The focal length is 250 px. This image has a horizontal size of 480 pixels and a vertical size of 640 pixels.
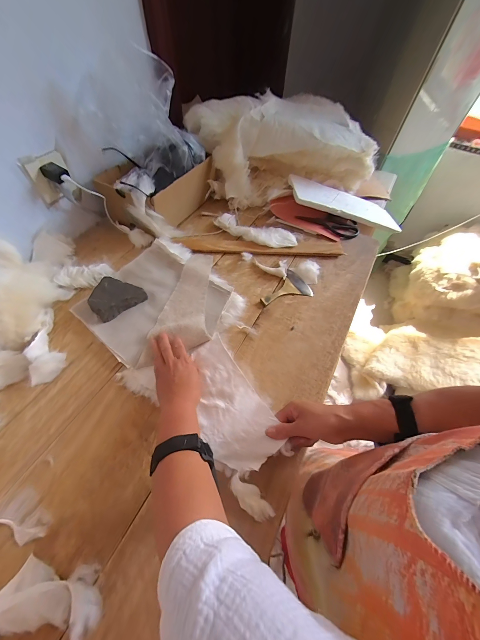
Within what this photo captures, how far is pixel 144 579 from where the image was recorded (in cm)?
32.5

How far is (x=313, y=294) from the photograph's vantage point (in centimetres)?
61.5

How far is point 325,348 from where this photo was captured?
0.531 m

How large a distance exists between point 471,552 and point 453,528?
13mm

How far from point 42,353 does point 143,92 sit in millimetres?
589

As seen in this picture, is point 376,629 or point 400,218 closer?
point 376,629

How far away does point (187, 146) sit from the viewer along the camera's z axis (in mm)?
656

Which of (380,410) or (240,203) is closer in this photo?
(380,410)

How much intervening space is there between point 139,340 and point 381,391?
1.336m

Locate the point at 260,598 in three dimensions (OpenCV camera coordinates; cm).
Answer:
(1.3, 18.0, 15.8)

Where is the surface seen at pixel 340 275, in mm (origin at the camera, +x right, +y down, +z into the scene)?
(272, -122, 665)

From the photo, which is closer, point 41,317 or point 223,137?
point 41,317

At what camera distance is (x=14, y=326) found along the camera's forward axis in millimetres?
486

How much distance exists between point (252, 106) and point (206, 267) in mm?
524

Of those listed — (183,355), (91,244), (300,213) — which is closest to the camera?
(183,355)

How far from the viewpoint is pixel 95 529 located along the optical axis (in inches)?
13.97

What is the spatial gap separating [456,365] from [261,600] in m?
1.586

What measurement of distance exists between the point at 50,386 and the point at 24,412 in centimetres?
5.4

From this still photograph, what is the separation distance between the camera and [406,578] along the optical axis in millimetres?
168

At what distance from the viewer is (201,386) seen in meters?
0.437

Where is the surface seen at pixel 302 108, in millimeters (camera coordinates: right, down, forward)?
(201, -681, 788)

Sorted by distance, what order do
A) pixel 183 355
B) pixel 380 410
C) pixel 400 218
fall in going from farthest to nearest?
pixel 400 218 → pixel 183 355 → pixel 380 410

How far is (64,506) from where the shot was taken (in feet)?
1.191
